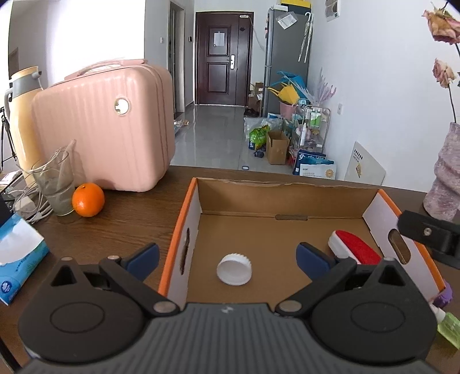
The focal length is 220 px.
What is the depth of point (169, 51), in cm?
280.4
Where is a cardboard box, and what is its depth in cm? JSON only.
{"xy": [277, 140], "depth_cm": 205.9}
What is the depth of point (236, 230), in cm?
33.2
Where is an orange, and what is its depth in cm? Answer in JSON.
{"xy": [88, 200], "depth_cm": 31.6}
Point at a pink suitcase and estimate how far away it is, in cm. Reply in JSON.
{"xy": [115, 107], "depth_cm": 29.0}
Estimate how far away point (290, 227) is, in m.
0.339
